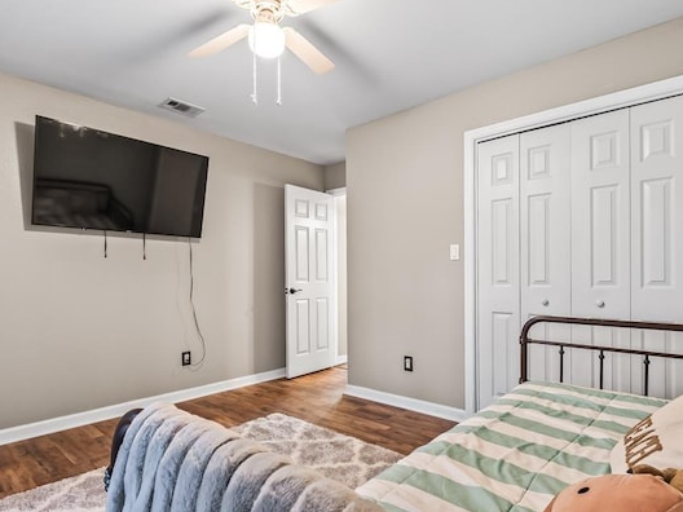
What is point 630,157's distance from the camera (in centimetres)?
234

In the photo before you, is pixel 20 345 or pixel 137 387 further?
pixel 137 387

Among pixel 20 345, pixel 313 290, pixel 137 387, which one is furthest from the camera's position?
pixel 313 290

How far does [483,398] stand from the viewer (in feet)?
9.35

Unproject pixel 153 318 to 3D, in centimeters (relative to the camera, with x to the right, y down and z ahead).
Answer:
(-159, 53, 340)

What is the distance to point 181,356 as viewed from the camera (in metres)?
3.56

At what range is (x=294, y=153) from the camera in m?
4.51

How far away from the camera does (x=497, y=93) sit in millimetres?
2878

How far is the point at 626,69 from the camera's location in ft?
7.82

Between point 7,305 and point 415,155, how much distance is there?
3104 mm

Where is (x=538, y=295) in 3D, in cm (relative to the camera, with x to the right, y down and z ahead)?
(127, 26, 264)

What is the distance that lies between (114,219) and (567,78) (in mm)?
3252

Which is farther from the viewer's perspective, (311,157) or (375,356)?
(311,157)

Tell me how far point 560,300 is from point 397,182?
60.1 inches

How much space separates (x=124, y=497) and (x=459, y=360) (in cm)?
249

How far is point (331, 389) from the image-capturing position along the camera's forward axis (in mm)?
3860

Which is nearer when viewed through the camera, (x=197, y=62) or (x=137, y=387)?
(x=197, y=62)

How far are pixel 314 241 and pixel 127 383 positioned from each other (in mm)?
2326

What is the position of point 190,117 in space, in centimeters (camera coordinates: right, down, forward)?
(-127, -116, 346)

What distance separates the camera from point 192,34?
90.5 inches

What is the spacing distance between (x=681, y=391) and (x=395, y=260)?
196 centimetres

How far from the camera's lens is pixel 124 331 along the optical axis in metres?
3.22

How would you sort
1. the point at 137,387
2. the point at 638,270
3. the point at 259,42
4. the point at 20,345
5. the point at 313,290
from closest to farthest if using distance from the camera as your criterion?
the point at 259,42, the point at 638,270, the point at 20,345, the point at 137,387, the point at 313,290
